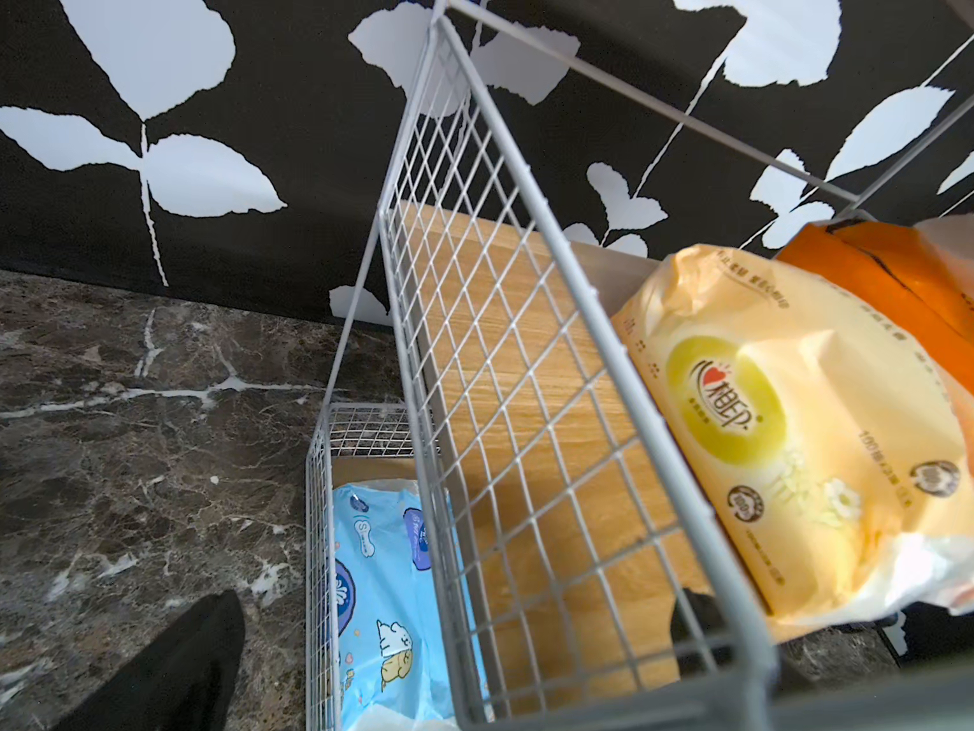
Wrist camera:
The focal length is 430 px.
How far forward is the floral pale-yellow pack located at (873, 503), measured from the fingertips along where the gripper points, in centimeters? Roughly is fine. 3 cm
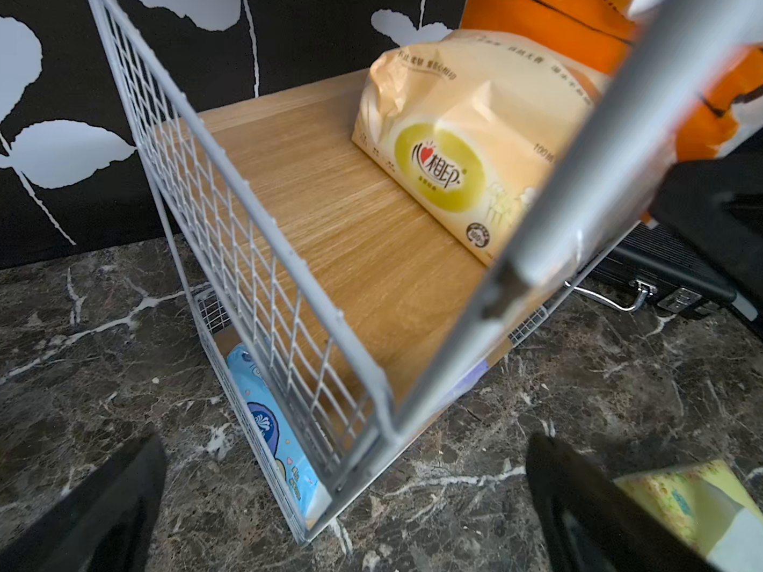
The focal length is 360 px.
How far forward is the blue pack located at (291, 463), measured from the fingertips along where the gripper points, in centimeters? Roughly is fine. 12 cm
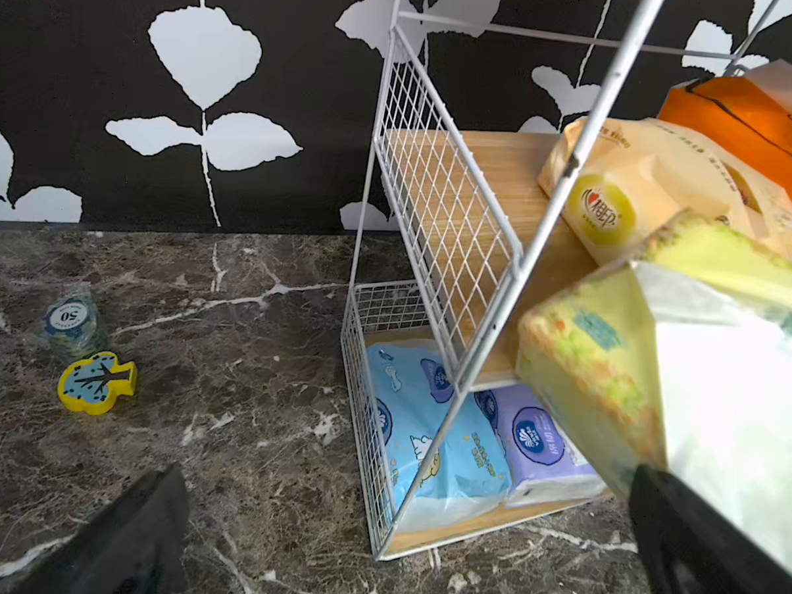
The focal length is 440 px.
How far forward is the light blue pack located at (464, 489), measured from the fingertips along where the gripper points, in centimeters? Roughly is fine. 16 cm
